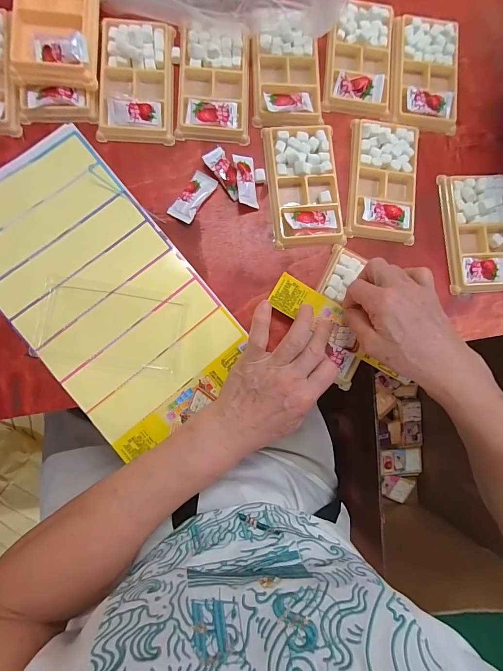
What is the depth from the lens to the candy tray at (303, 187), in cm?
36.2
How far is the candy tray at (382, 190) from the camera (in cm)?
37.2
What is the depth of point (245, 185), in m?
0.354
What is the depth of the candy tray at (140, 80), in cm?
35.4
